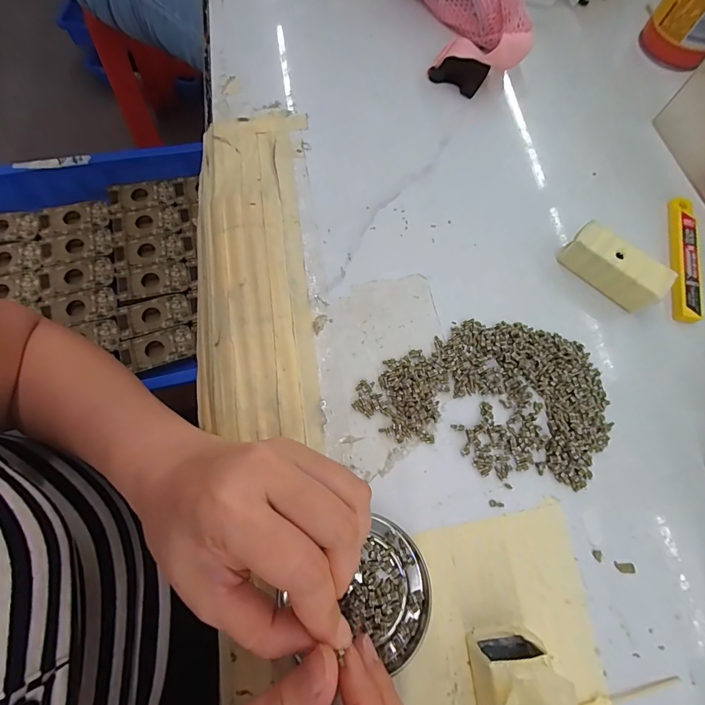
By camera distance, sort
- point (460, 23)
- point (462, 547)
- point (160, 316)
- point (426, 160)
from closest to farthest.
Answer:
point (462, 547)
point (426, 160)
point (460, 23)
point (160, 316)

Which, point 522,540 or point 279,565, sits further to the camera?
point 522,540

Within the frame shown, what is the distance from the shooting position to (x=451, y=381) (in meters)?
0.248

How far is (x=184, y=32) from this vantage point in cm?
60.5

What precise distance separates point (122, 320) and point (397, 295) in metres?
0.440

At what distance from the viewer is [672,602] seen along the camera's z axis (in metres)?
0.219

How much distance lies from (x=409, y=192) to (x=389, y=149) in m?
0.048

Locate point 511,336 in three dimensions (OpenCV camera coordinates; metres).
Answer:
(0.105, -0.010, 0.255)

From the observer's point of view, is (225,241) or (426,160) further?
(426,160)

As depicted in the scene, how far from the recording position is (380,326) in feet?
0.855

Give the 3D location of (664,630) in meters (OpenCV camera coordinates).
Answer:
(0.173, 0.154, 0.214)

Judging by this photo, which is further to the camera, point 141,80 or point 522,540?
point 141,80

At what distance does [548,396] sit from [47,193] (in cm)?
73.1

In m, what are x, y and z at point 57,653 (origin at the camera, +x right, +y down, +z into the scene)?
(-0.150, 0.153, 0.193)

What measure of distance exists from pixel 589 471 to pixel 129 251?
61.9 centimetres

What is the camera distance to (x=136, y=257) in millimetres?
564

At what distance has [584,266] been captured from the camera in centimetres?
26.9

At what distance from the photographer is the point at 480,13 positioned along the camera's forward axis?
328 millimetres

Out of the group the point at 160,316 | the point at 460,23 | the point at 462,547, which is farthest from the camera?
the point at 160,316

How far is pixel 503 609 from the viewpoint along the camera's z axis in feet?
0.697

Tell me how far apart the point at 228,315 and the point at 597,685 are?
294 mm

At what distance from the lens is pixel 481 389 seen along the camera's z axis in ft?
0.812

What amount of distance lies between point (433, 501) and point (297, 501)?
0.108m
